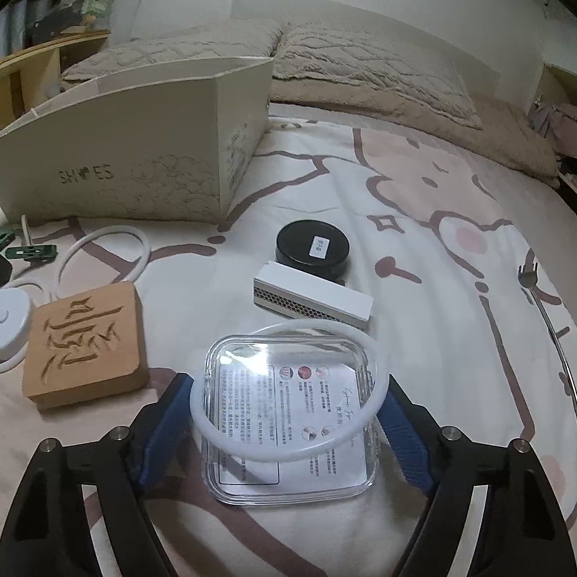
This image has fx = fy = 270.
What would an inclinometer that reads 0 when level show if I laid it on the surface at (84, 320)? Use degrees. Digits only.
6
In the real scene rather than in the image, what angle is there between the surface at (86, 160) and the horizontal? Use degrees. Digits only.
87
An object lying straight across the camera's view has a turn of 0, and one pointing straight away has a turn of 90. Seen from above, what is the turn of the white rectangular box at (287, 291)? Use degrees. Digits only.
22
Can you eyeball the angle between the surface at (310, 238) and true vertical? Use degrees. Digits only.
87
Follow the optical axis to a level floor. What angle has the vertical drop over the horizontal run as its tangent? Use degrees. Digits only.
49
